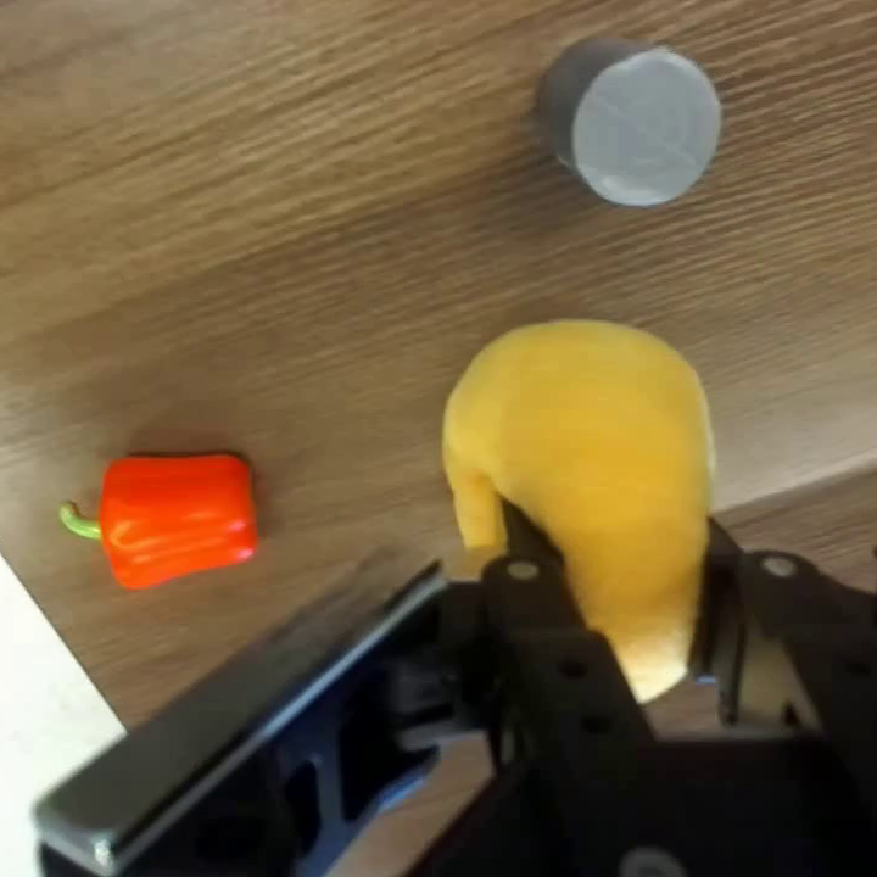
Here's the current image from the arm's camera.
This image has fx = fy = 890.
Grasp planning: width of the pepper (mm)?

Around 52 mm

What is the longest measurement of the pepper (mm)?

Around 77 mm

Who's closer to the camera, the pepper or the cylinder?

The cylinder

